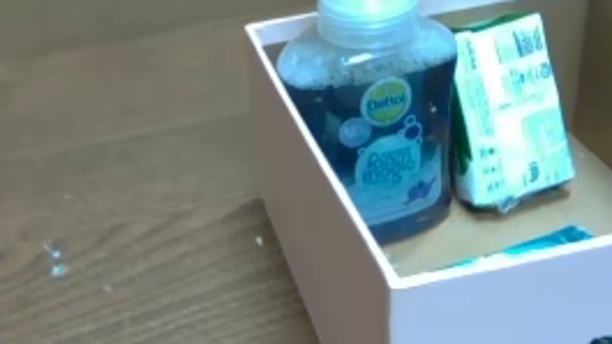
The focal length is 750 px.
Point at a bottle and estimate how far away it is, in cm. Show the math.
Position in the image: (368, 63)
Edges: (280, 55), (453, 65)
Size in the image = √((453 - 280)² + (65 - 55)²) = 173 px
Actual size ≈ 7.5 cm
Distance = focal length × actual size / size in the image = 750 × 7.5 / 173 = 32.5 cm
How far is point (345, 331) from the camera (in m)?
0.26
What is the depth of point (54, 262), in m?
0.38
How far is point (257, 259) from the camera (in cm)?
36.8
